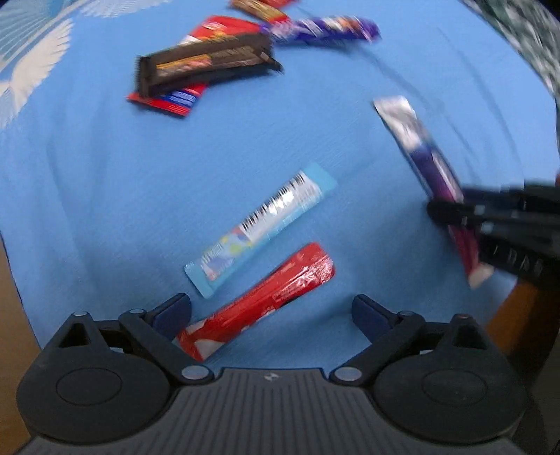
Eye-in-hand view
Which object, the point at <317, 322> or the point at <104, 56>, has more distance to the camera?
point at <104, 56>
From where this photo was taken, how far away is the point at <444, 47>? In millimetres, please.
234
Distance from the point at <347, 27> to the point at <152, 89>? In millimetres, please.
185
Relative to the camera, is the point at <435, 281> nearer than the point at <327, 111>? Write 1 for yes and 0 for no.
1
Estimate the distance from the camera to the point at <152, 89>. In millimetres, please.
169
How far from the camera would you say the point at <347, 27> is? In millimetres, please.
182
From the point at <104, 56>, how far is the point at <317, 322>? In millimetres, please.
357
